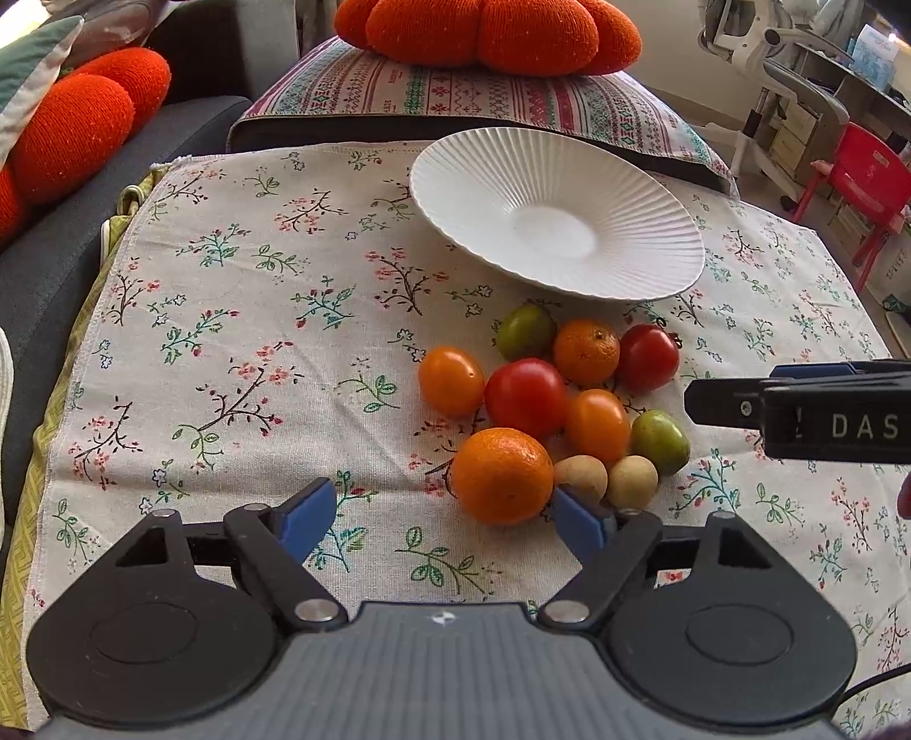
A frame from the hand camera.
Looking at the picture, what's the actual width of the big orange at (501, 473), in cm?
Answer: Looks like 4.3 cm.
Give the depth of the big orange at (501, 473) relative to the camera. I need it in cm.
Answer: Roughly 16.4 cm from the viewpoint.
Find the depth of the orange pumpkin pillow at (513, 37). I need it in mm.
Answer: That's 284 mm.
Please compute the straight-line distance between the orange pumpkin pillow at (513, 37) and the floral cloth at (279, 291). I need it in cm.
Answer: About 31.1 cm, straight-line.
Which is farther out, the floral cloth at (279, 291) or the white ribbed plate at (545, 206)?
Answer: The white ribbed plate, by depth.
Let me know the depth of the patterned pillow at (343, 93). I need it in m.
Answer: That's 0.340 m.
